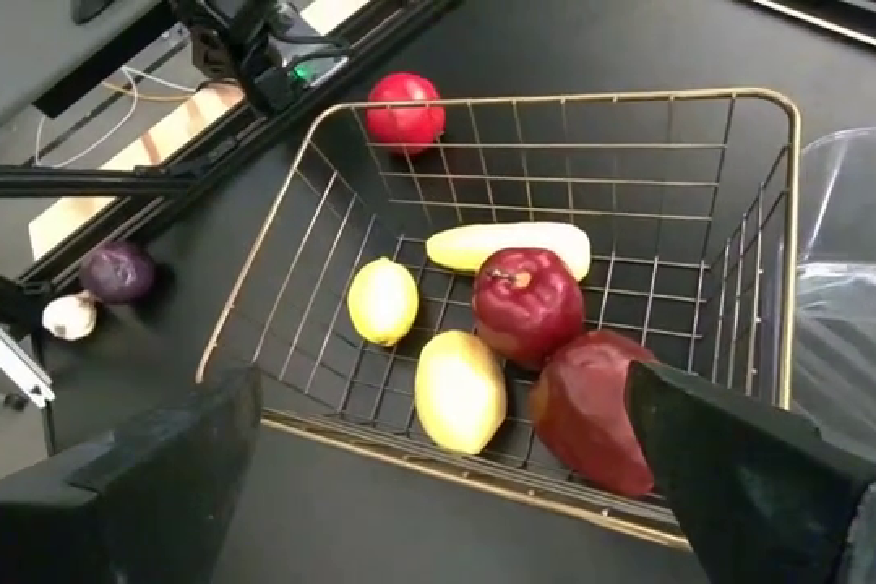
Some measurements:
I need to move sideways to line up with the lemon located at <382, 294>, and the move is one inch left.
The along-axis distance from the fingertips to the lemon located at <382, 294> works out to ten inches.
